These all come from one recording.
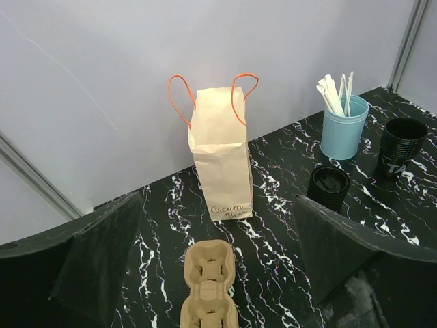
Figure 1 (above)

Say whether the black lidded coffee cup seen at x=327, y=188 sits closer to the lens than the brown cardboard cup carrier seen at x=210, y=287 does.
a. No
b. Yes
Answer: a
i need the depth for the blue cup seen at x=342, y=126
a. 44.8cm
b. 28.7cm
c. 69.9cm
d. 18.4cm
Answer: c
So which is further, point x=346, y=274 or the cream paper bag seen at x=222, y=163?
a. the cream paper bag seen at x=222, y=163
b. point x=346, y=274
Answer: a
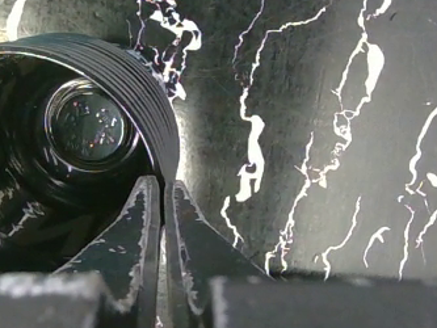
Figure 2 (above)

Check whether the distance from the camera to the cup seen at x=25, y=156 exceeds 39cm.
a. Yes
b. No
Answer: b
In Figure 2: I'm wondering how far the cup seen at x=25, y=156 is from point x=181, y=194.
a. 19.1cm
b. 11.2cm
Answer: b
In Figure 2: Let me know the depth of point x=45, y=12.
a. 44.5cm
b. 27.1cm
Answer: b
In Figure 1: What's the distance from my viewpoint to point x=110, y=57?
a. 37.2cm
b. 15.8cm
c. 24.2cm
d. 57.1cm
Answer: d
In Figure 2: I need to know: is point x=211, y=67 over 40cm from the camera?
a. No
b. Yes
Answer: a
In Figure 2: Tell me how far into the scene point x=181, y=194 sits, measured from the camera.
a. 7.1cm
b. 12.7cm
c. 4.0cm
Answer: b
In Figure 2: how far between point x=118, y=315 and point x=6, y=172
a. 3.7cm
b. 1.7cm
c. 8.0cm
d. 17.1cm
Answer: d
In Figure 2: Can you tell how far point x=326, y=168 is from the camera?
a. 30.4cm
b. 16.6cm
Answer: a
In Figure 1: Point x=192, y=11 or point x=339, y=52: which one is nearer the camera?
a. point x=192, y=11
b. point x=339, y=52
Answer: a
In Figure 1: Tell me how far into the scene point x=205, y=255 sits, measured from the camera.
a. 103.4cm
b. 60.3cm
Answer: b
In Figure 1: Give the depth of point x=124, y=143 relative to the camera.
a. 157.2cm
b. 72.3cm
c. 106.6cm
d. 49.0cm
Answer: b
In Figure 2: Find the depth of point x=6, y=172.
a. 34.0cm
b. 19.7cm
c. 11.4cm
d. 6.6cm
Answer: b
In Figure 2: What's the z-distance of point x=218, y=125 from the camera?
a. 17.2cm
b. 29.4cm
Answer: b
